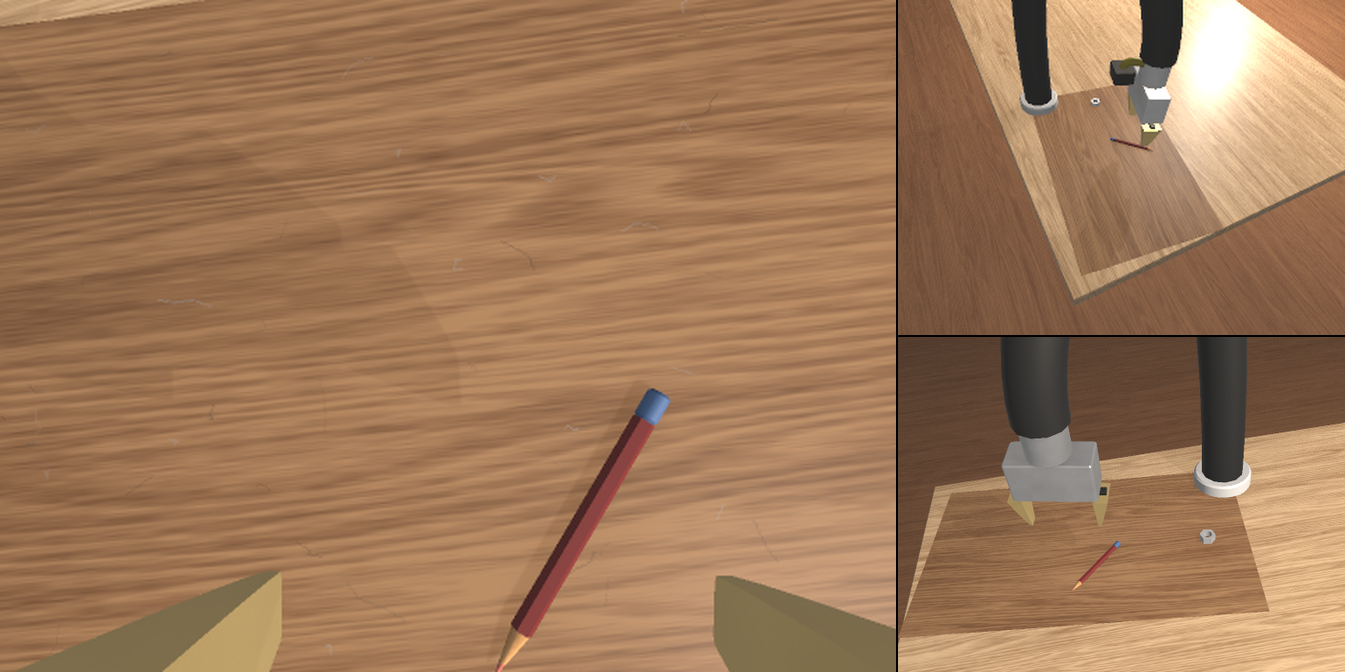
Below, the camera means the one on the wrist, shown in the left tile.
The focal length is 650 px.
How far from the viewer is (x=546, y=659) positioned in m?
0.21

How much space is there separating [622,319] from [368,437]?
93mm

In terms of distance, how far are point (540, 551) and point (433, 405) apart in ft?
0.20

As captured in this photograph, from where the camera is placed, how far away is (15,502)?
0.22 metres

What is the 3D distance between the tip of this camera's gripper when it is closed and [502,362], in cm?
9.8

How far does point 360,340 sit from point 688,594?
5.31 inches

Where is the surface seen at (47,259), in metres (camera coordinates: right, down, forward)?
(-0.138, -0.026, 0.224)

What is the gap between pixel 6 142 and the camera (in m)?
0.23

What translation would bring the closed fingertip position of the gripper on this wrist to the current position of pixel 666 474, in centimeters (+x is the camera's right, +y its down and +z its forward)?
(6.1, -0.9, 8.2)

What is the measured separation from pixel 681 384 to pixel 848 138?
100 mm

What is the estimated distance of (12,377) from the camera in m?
0.22

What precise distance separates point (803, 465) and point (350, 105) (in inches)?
7.60

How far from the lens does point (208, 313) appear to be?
0.726ft

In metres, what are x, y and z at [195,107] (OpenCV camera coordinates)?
(-0.088, -0.079, 0.226)

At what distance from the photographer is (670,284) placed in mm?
217

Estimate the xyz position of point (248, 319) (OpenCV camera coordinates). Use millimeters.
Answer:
(-67, -6, 221)

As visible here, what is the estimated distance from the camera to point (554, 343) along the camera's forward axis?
21.7 cm

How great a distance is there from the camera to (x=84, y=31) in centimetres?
22.9

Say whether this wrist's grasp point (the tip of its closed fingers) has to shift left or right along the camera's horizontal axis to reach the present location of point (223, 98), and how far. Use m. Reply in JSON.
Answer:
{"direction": "left", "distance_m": 0.088}

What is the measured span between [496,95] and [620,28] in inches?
1.91

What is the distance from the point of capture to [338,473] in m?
0.22
